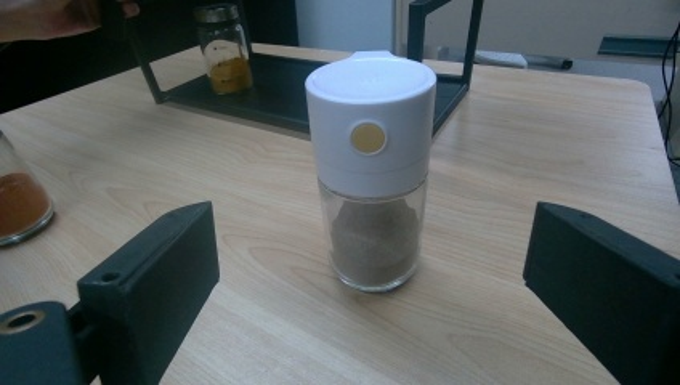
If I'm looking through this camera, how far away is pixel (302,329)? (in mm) 218 millimetres
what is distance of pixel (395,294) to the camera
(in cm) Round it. 23 centimetres
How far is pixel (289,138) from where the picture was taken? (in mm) 426 millimetres
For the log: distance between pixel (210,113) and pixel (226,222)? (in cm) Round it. 26 centimetres
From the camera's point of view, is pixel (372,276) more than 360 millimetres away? Nope
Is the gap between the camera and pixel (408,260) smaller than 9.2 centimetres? Nope
